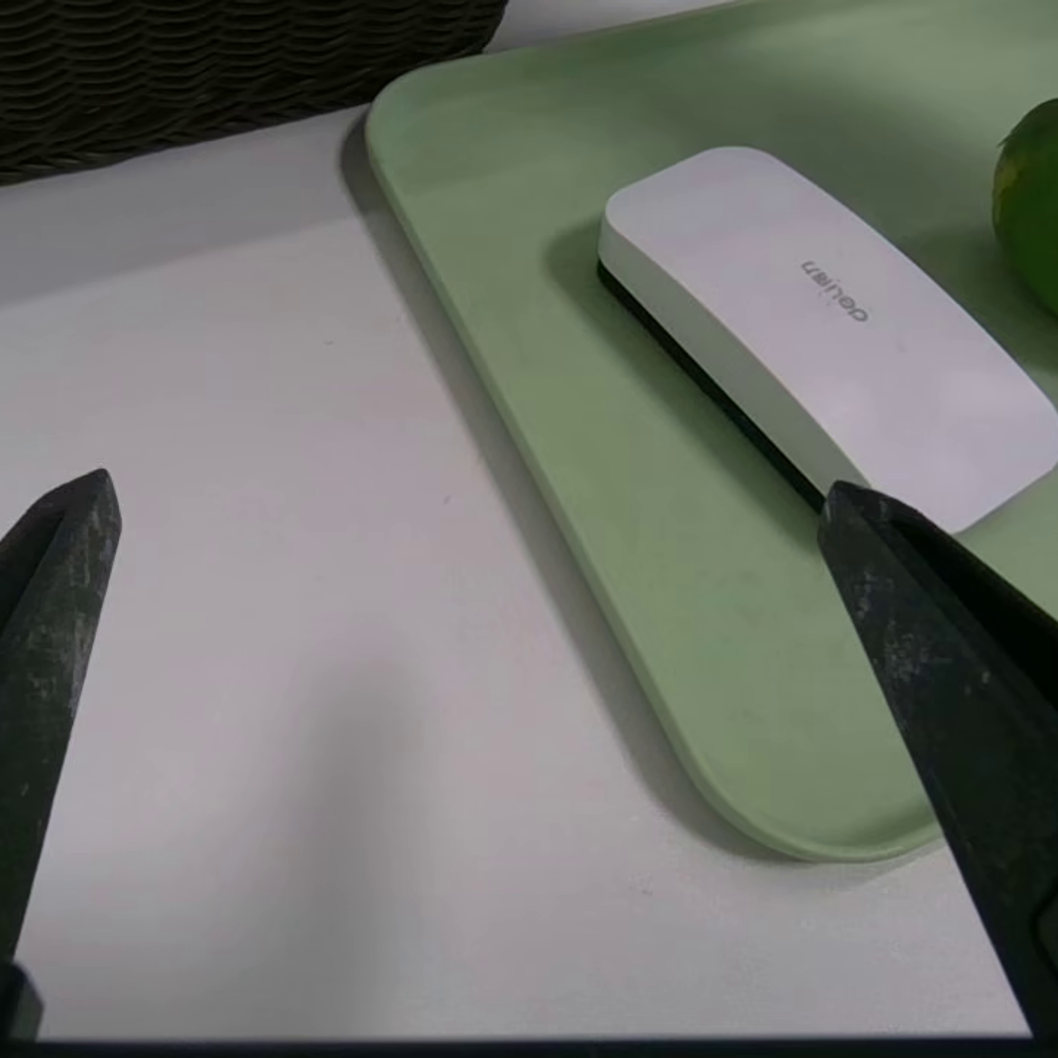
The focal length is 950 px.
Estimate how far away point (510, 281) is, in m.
0.28
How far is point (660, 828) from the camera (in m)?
0.21
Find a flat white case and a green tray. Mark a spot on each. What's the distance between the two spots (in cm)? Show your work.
Flat white case: at (829, 332), depth: about 23.6 cm
Green tray: at (631, 589), depth: about 23.6 cm
Gap in the image plane: about 8.2 cm
Depth gap = 23.6 - 23.6 = 0.0 cm
Straight-line distance = sqrt(gap in the image plane^2 + depth gap^2) = sqrt(8.2^2 + 0.0^2) = 8.2 cm
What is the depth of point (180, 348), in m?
0.27
